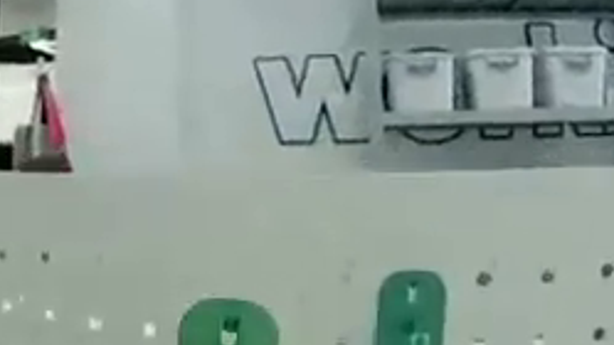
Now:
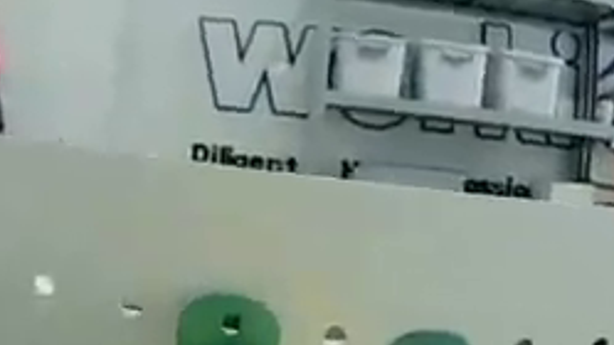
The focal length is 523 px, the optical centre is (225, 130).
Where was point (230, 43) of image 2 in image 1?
[285, 79]
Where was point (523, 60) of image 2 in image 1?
[567, 55]
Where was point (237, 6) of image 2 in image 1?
[288, 43]
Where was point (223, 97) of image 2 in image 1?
[285, 132]
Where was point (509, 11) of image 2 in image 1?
[549, 8]
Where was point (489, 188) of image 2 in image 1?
hidden
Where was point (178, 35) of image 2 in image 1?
[235, 78]
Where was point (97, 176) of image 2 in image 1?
[179, 187]
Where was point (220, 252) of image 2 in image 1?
[263, 226]
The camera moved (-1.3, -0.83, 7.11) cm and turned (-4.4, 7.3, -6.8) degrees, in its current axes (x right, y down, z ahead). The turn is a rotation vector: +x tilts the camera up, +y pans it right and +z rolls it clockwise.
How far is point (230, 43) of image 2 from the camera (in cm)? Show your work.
Same point in image 1: (285, 79)
Lens distortion: small
Without the rotation = (285, 79) rotated by (4.4, -7.3, 6.8) degrees = (227, 42)
Disparity in x = 227 − 230 = -3 px, too small to triangulate
Depth ≈ 258.1 cm
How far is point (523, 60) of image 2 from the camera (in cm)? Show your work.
Same point in image 1: (567, 55)
Lens distortion: too large to triangulate
Depth ≈ 181.4 cm
